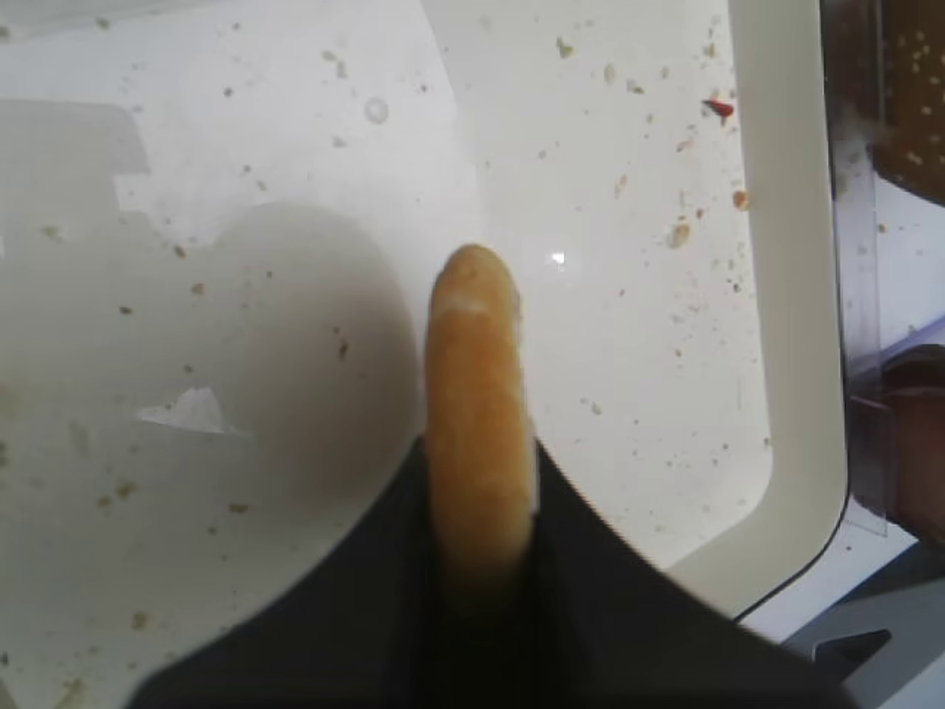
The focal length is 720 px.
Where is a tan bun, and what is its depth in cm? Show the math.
Pixel: (480, 442)
Edges: (428, 420), (525, 412)
Size in the image = √((525 − 428)² + (420 − 412)²) = 97 px
Real size ≈ 1.2 cm
Depth = focal length × real size ÷ size in the image = 720 × 1.2 ÷ 97 = 8.9 cm
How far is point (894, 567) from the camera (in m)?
0.355
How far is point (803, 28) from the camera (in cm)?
20.6
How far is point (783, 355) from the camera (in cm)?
24.8
